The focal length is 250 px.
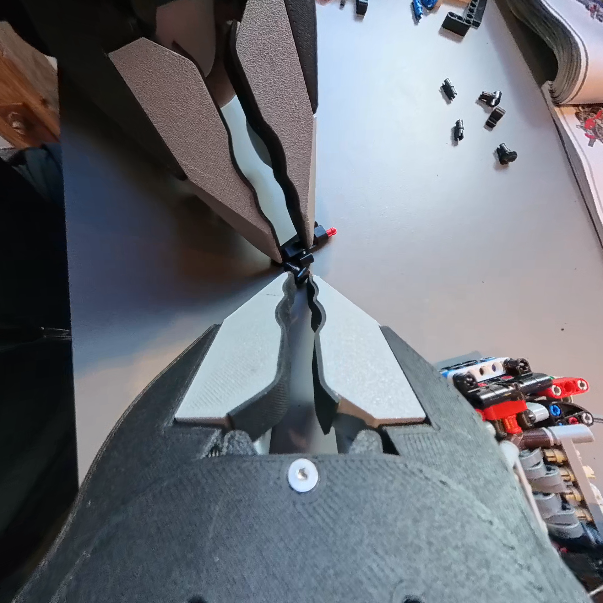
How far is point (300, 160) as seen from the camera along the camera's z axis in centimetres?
12.0

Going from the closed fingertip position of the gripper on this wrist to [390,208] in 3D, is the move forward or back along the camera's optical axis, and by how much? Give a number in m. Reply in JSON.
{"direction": "forward", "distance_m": 0.022}

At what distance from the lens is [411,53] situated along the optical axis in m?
0.21

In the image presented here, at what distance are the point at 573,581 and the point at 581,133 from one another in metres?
0.31

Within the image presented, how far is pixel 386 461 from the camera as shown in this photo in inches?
2.05

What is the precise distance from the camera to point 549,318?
170 millimetres

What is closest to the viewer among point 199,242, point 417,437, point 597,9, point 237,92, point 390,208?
point 417,437

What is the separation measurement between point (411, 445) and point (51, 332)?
19.2 centimetres

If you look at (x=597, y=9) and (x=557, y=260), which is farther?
(x=597, y=9)

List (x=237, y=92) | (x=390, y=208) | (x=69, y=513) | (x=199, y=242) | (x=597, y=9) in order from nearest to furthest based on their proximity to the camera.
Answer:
(x=237, y=92) → (x=199, y=242) → (x=390, y=208) → (x=69, y=513) → (x=597, y=9)

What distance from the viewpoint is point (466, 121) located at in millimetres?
203

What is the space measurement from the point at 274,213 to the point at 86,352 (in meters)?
0.13

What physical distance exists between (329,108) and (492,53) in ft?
0.57

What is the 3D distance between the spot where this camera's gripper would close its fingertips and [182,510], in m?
0.12

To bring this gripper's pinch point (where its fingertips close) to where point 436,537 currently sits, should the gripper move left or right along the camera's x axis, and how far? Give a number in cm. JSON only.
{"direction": "right", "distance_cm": 2.3}

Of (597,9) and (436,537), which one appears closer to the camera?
(436,537)

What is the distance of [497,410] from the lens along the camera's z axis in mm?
122

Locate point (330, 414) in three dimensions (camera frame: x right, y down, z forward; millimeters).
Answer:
(8, 32, 72)

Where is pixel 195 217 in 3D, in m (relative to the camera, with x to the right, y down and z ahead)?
(-0.065, -0.052, 0.155)

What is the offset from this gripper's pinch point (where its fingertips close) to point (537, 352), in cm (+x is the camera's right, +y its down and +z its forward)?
(15.2, 4.7, 1.0)

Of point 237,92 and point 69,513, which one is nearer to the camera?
point 237,92

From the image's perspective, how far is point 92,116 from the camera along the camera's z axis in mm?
162

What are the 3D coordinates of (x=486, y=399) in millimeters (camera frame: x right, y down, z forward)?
(84, 44, 114)

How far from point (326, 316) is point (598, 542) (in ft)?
0.50

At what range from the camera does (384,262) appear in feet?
0.54

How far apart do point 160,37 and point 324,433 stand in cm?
18.3

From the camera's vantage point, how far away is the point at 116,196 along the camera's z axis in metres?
0.15
